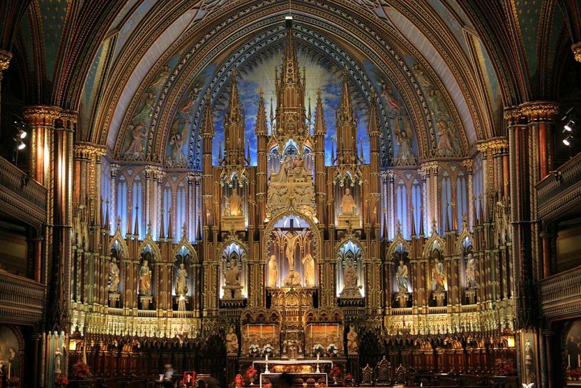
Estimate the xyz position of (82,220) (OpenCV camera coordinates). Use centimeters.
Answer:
(-862, 109, 3972)

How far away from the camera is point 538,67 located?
117ft

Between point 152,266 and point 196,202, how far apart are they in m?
4.42

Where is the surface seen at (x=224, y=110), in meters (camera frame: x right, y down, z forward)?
(-3.49, -4.39, 50.59)

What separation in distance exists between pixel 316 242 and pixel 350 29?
36.9 ft

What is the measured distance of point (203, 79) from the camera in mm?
49812

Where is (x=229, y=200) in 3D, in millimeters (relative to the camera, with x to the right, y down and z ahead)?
(-3006, 345, 47375)

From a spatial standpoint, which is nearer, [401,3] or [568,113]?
[568,113]

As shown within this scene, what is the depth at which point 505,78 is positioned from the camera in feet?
119

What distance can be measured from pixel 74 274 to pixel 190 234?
1021 cm

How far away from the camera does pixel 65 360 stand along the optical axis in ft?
116

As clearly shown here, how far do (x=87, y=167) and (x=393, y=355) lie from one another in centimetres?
1669

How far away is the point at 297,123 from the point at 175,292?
10.3 metres

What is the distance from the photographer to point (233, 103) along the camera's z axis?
48344 mm

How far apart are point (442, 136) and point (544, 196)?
12848mm

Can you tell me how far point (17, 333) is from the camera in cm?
3406

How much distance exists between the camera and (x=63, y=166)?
3672 cm

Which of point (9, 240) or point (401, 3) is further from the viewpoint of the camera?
point (401, 3)

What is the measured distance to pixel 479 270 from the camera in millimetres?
41875

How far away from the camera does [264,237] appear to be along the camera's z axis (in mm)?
46125
